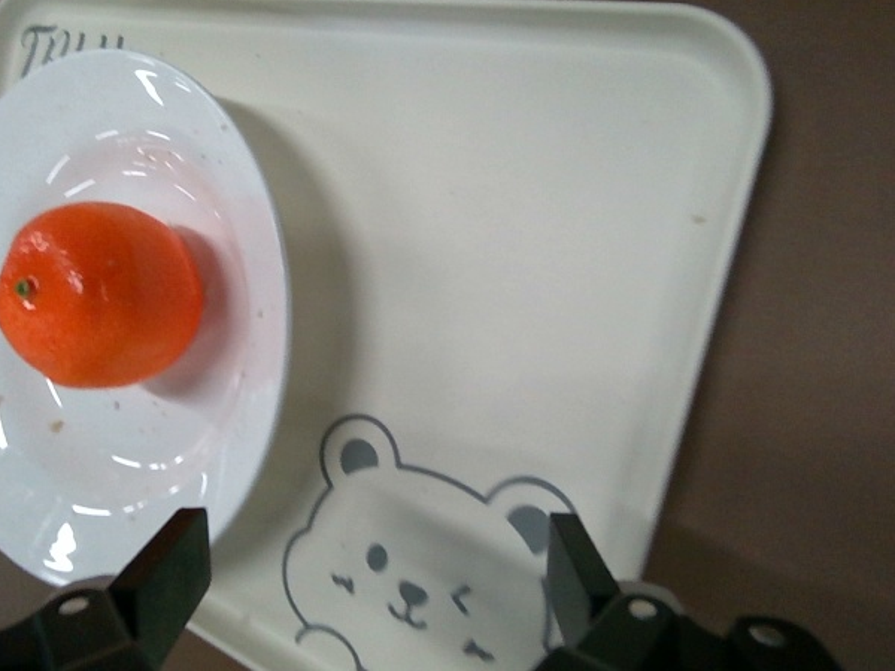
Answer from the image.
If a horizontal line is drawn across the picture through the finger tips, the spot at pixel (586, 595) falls below it.
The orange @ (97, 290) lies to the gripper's left.
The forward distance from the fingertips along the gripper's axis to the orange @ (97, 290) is 2 in.
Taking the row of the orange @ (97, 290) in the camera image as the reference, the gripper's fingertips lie below it.
